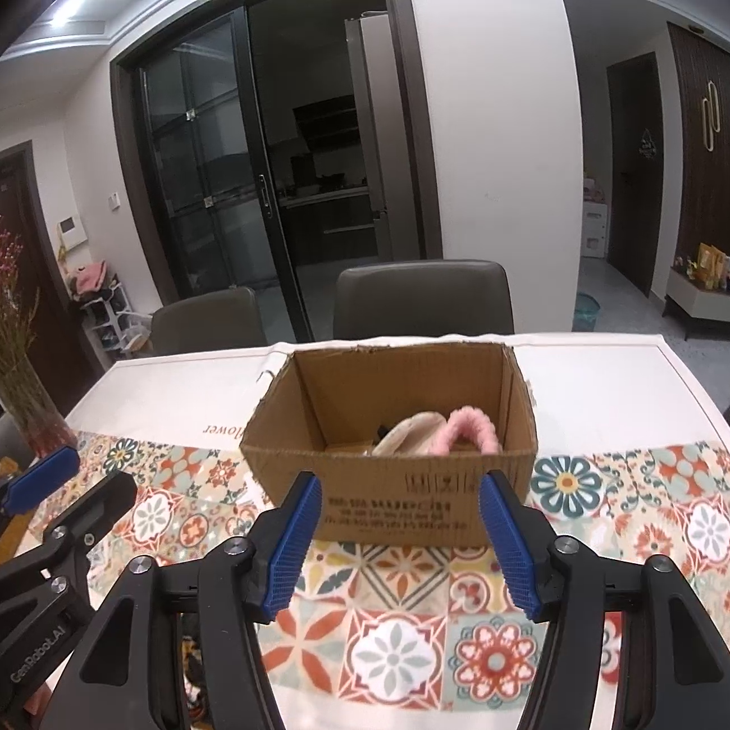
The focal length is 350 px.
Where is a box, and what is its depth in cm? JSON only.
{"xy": [324, 406], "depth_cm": 40.6}
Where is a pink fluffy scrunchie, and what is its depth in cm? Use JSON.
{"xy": [468, 421], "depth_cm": 32.5}
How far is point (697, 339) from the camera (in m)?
1.72
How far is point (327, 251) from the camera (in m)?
3.27
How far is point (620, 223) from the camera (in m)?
2.50
